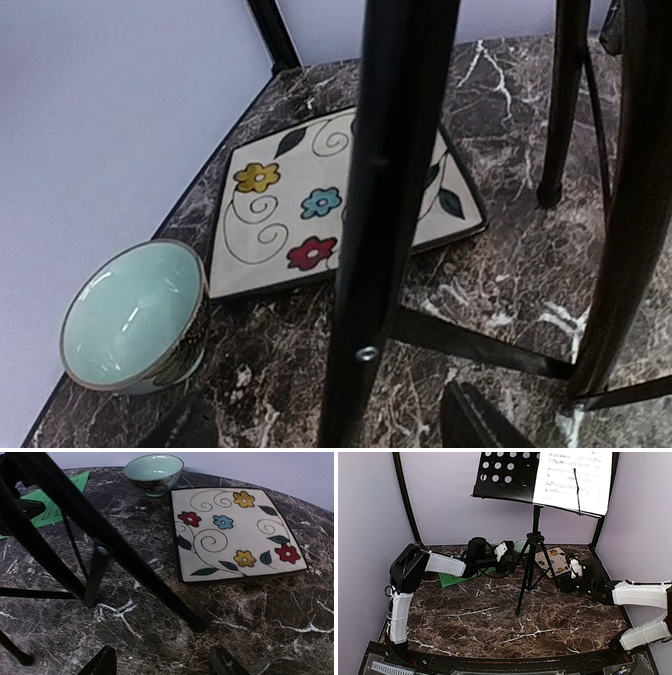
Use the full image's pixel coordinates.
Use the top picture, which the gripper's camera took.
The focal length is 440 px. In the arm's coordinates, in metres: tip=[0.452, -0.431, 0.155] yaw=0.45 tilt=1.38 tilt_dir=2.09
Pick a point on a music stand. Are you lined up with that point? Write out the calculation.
Music stand: pixel (401, 64)
Where the gripper would land if it went straight down: (340, 419)
Gap right in the picture ≈ 0.035 m
Gap up in the picture ≈ 0.011 m
Picture right, in the arm's axes = (cos(yaw), sin(yaw)) = (cos(0.45), sin(0.45)) = (0.900, 0.435)
Picture up, in the arm's axes = (-sin(yaw), cos(yaw)) = (-0.435, 0.900)
Move = gap right × picture right + gap up × picture up = 0.035 × (0.900, 0.435) + 0.011 × (-0.435, 0.900) = (0.027, 0.025) m
Goal = tip + move = (0.452, -0.431) + (0.027, 0.025) = (0.479, -0.406) m
Distance to move = √(0.027² + 0.025²) = 0.037 m
Lined up (within 0.02 m)? 0.037 ≥ 0.02, so no
